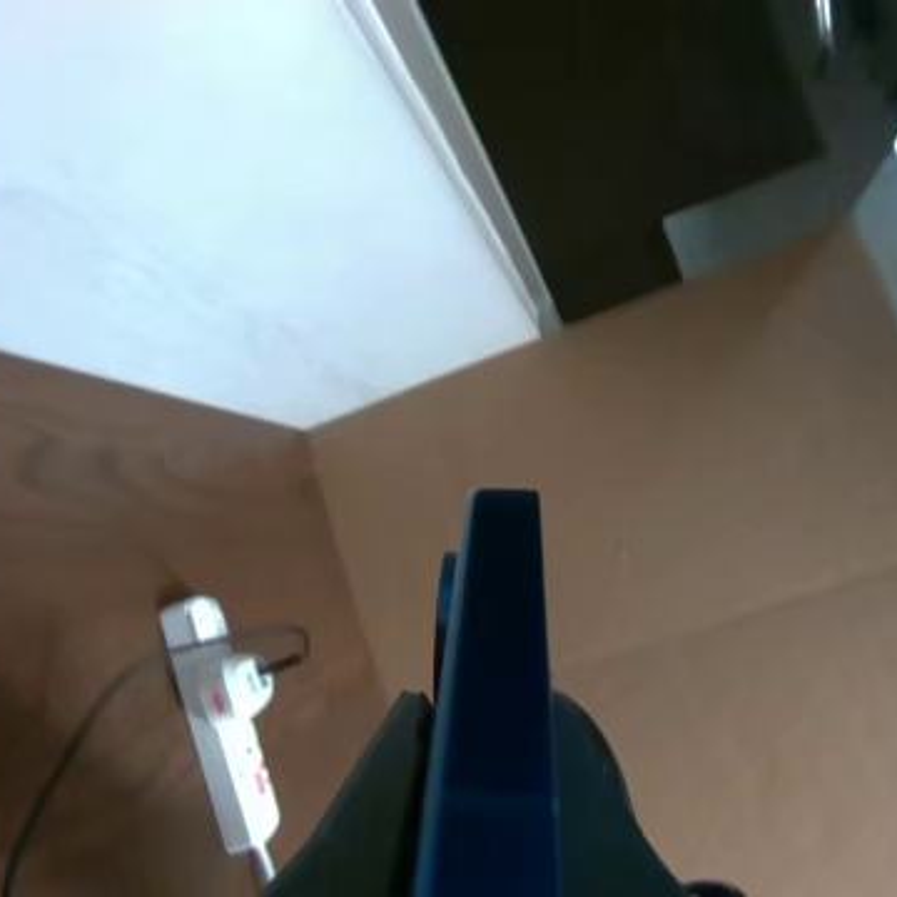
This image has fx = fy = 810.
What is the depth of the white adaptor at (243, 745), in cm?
67.3
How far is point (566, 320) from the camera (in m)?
1.045
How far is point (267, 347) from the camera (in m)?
0.775
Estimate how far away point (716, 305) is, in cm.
100.4
